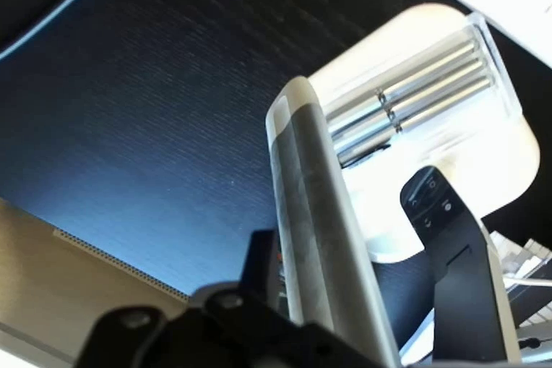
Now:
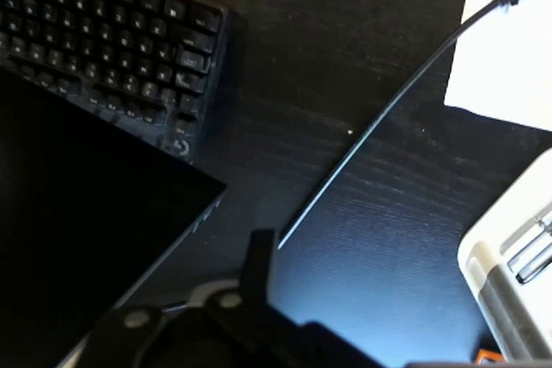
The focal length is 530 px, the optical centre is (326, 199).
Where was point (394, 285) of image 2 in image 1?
[181, 138]
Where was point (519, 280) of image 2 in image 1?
[340, 164]
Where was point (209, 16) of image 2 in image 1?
out of view
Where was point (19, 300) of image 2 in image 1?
out of view
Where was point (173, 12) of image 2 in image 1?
out of view
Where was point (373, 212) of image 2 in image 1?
[176, 24]
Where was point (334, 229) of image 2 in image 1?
[116, 34]
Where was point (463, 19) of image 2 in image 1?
out of view
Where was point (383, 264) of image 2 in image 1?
[173, 105]
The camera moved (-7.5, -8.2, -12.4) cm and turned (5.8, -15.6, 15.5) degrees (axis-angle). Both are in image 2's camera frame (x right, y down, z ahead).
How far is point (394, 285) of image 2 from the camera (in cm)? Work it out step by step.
Same point in image 1: (181, 138)
Lens distortion: small
With the camera's turn undone = (181, 138) rotated by (-5.8, 15.6, -15.5) degrees = (324, 213)
Disparity in y = 213 − 285 = -72 px
Pixels from centre = 213 − 199 = 14 px
Depth = (focal length × move down − pixels from centre × move ahead) ÷ disparity = (530 × (-8.2) − 14 × (-12.4)) ÷ (-72) = (-4346 − (-173.6)) ÷ (-72) = -4172.4 ÷ (-72) = 57.9 cm
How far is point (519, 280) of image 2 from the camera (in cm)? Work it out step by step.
Same point in image 1: (340, 164)
Lens distortion: small
With the camera's turn undone = (340, 164) rotated by (-5.8, 15.6, -15.5) degrees = (484, 194)
Disparity in y = 194 − 280 = -86 px
Pixels from centre = 194 − 199 = -5 px
Depth = (focal length × move down − pixels from centre × move ahead) ÷ disparity = (530 × (-8.2) − (-5) × (-12.4)) ÷ (-86) = (-4346 − 62) ÷ (-86) = -4408 ÷ (-86) = 51.3 cm
